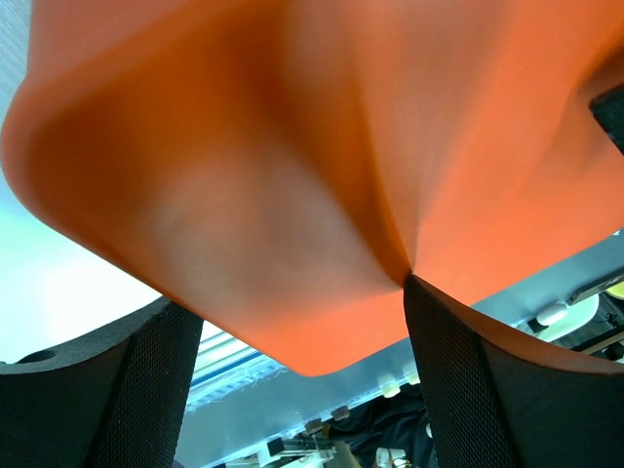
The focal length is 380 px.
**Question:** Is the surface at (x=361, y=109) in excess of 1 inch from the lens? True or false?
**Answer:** True.

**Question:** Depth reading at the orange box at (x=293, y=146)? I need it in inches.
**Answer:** Approx. 3.3 inches.

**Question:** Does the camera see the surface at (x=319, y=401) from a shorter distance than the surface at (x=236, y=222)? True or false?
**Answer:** False.

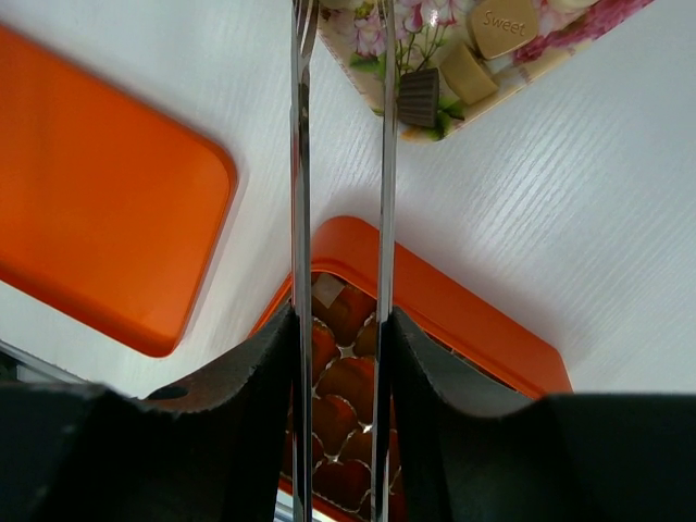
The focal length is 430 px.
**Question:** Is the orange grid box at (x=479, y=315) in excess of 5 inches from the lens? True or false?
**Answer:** True.

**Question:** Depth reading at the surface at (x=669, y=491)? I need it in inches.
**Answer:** Approx. 1.2 inches.

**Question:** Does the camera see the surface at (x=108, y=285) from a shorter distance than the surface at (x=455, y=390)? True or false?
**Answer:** False.

